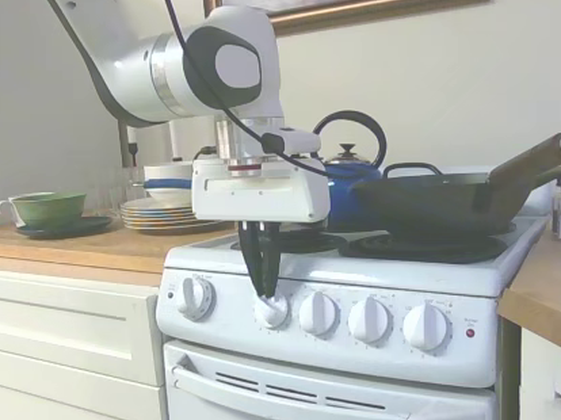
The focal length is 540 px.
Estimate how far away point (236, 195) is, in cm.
67.3
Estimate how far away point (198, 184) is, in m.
0.704
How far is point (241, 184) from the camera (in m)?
0.669
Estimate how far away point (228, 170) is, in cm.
66.7
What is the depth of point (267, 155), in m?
0.619
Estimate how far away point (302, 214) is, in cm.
62.3
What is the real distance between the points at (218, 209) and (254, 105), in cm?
15.0
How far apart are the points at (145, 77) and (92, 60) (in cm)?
7.1
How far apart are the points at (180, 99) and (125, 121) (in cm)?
10.2
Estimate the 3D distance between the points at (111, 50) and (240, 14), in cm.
14.7
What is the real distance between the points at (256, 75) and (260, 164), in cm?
10.4
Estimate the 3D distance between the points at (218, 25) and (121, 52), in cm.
11.0
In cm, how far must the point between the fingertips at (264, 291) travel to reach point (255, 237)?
7.3
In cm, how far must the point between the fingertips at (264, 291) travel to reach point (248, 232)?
8.1
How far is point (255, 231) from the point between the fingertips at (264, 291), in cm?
8.3
